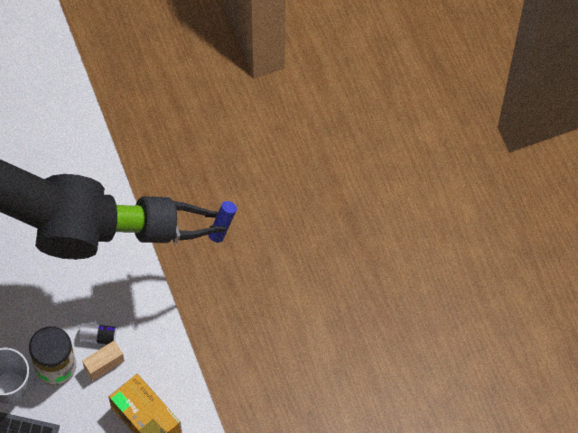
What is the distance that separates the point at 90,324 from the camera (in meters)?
4.15

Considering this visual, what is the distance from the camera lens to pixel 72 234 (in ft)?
12.71

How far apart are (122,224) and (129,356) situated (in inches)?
12.28

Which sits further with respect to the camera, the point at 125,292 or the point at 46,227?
the point at 125,292

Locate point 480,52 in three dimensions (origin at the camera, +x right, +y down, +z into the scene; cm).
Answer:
(44.0, -37.8, 541.5)

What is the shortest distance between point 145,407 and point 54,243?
35.5 centimetres

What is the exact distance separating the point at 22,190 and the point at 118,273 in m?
0.41

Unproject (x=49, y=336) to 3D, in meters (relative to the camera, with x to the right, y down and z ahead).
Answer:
(-0.414, 0.207, 4.056)

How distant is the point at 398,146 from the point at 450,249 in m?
0.27

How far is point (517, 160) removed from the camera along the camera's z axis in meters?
5.31

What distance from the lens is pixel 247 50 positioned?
5.33 metres

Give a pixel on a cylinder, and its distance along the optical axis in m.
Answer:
[223, 220], 4.029 m

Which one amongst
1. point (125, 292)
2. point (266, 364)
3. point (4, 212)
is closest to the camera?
point (4, 212)

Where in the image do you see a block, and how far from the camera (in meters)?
(103, 360), 4.111 meters

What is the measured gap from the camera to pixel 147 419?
4046 mm

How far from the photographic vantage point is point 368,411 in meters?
5.09

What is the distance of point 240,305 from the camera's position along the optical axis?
5.18m

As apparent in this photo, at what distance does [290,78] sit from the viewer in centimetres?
538.8
